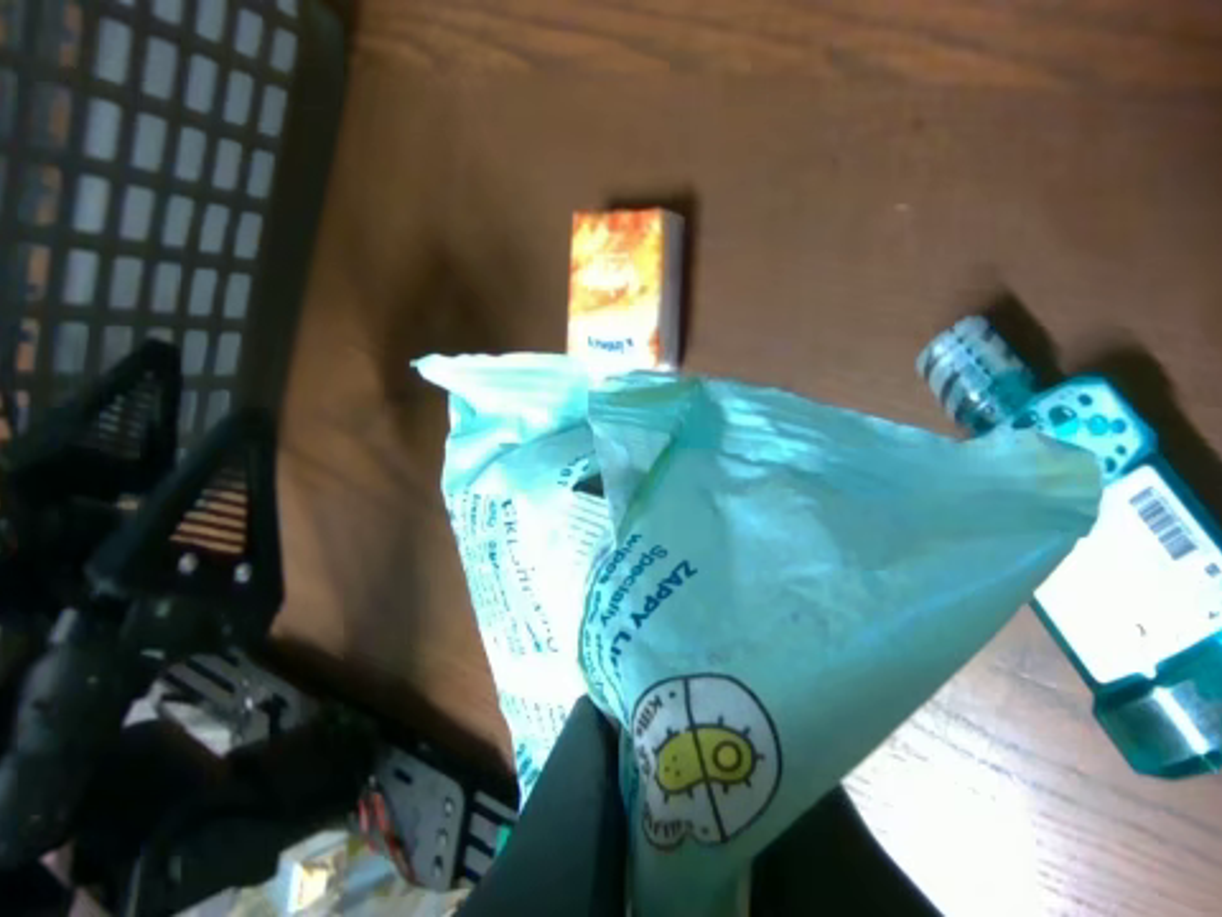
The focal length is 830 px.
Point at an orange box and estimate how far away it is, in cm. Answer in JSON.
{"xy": [627, 240], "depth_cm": 38.0}
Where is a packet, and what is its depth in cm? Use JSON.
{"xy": [752, 556], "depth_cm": 7.9}
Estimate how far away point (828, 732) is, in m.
0.071
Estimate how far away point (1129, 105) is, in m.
0.307
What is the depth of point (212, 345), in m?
0.481
